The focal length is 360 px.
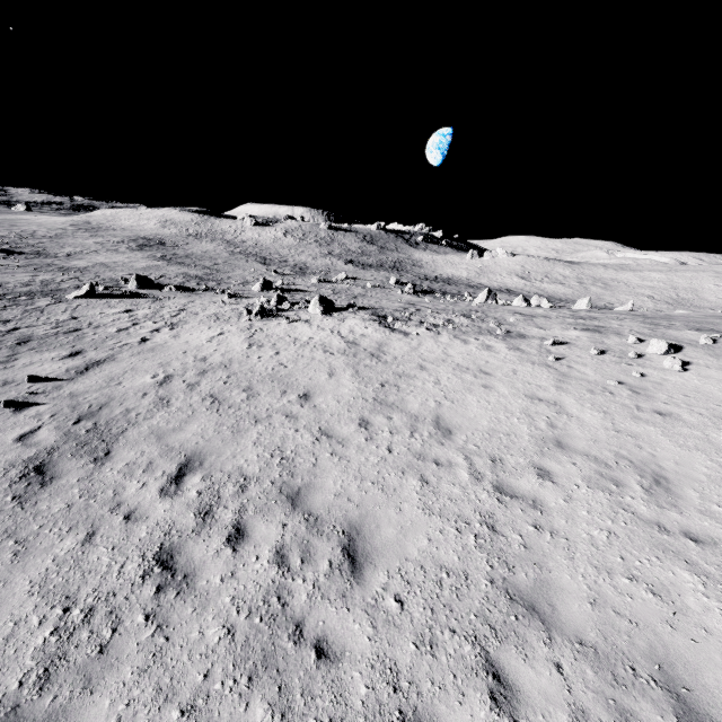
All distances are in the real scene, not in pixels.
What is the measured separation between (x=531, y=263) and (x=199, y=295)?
2870 inches

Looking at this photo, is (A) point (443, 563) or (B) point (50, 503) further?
(B) point (50, 503)

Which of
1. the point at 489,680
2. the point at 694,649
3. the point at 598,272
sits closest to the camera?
the point at 489,680

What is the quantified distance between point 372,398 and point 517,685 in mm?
7080

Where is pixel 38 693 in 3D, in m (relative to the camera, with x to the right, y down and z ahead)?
(-3.48, 3.59, 3.90)

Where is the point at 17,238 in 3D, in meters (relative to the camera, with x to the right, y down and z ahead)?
(-54.69, -19.49, 57.47)

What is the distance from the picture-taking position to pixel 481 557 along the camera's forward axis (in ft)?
18.0

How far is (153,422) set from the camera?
9266 millimetres

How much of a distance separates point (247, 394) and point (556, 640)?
29.4 ft

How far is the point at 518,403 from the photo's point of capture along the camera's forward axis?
989 cm

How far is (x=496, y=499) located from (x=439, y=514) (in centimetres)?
120

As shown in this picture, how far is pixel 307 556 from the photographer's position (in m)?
5.55

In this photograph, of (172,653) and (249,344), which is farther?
(249,344)

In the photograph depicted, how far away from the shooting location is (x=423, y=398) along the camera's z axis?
1042cm

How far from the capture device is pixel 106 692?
12.9 feet

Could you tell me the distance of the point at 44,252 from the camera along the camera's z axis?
48781 millimetres

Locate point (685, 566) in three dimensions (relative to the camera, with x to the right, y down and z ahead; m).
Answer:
(4.71, 2.99, 5.25)

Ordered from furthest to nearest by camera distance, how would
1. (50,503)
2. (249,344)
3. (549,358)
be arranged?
(249,344) → (549,358) → (50,503)

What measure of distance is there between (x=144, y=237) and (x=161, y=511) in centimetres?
8955

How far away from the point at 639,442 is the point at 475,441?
3.51 metres

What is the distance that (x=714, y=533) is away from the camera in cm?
573

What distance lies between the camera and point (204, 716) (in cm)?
374
